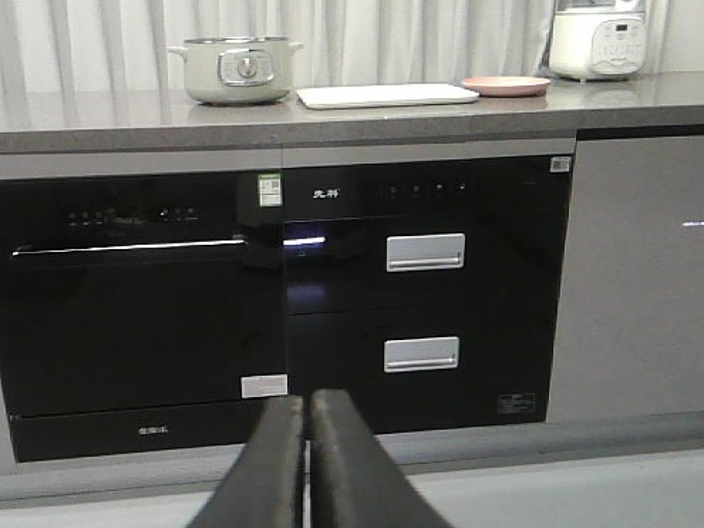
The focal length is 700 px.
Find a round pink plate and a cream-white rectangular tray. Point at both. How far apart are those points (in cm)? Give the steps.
Round pink plate: at (507, 87), depth: about 156.9 cm
Cream-white rectangular tray: at (387, 96), depth: about 159.1 cm
Gap in the image plane: about 26.1 cm
Depth gap = 159.1 - 156.9 = 2.2 cm
Total distance = sqrt(gap in the image plane^2 + depth gap^2) = sqrt(26.1^2 + 2.2^2) = 26.2 cm
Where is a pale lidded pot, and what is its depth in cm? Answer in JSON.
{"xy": [235, 70], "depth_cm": 149.0}
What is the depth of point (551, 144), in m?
1.41
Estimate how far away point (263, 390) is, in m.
1.54
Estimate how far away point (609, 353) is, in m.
1.59
